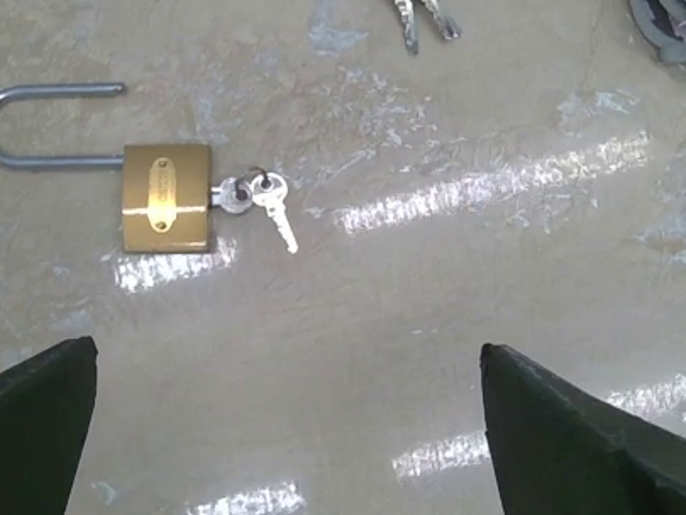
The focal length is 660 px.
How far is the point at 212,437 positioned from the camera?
350mm

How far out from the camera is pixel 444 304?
35.8 cm

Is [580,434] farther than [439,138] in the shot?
No

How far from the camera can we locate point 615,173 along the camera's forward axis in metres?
0.364

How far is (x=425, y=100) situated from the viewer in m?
0.362

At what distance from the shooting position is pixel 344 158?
0.358 m

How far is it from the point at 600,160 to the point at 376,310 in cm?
14.8

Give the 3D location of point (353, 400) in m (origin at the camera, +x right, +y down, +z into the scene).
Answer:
(0.005, 0.076, 0.354)

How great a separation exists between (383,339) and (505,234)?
3.43 inches

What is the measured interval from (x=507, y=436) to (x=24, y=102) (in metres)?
0.327

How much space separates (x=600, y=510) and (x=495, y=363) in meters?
0.052

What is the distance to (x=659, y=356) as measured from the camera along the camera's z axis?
0.362 m

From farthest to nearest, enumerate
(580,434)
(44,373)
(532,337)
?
(532,337) → (44,373) → (580,434)

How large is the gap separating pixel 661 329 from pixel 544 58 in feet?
0.529

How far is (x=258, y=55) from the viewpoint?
0.359m

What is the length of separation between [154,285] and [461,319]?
0.543 ft

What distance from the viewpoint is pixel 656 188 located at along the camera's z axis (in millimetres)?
365

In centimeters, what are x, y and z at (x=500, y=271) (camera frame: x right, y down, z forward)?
(8.5, 0.8, 36.0)

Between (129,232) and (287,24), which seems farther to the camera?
(287,24)

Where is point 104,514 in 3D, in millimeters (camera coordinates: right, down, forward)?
(-126, 136, 346)

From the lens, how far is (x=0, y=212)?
1.146 ft

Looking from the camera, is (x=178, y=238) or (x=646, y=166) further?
(x=646, y=166)

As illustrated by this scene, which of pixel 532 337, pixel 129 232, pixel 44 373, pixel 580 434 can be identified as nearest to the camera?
pixel 580 434
